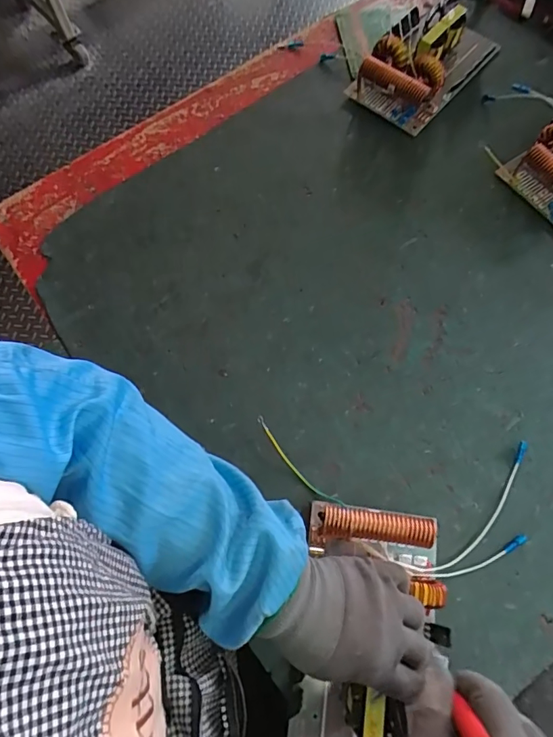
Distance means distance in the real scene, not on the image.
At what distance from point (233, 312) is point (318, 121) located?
307 millimetres

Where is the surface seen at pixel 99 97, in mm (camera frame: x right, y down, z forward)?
(-552, -846, 1413)

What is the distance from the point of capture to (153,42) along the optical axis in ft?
4.49

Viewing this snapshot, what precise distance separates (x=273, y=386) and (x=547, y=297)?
34.8cm

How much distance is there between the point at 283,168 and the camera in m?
0.58

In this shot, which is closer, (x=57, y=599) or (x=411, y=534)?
(x=57, y=599)

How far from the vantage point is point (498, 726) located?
281 millimetres

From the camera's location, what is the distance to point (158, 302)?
21.24 inches

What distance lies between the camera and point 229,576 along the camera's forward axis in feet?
0.99

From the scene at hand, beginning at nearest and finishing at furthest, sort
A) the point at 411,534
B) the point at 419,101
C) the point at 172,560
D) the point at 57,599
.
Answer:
the point at 57,599 < the point at 172,560 < the point at 411,534 < the point at 419,101

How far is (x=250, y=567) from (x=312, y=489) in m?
0.17

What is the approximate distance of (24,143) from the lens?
146.4 centimetres

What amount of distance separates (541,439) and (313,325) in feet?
0.89

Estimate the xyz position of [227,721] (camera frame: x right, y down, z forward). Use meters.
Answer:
(-0.034, 0.246, 0.328)

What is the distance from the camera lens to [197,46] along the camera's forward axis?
1400mm

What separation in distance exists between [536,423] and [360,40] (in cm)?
62.4

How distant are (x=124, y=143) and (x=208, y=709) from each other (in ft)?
2.05

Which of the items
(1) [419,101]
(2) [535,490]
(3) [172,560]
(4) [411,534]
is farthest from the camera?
(1) [419,101]

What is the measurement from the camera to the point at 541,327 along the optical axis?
1.780ft

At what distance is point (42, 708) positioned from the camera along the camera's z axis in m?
0.17

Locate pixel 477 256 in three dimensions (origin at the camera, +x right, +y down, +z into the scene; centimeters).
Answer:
(24.6, -13.7, 56.5)

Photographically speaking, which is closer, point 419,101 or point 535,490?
point 535,490

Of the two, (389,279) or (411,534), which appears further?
(389,279)
